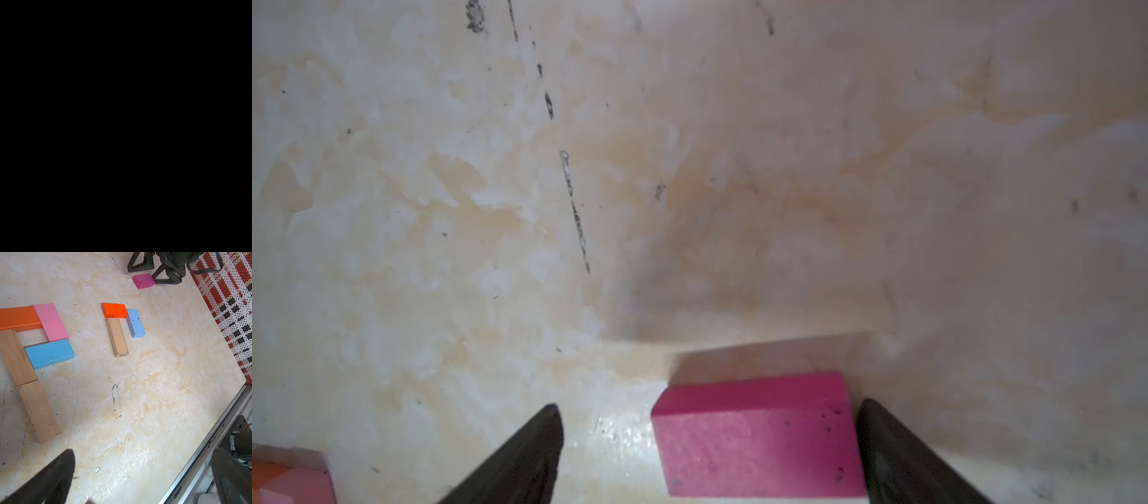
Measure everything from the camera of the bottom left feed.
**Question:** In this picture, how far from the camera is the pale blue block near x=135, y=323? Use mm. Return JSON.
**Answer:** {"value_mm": 314}

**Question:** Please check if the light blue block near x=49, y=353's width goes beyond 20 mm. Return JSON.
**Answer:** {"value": true}

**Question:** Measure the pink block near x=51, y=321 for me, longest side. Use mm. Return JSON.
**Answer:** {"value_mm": 61}

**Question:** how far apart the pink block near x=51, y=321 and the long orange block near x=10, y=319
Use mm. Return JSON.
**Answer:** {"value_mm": 49}

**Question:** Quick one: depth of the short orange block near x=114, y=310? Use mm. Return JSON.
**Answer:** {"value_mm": 298}

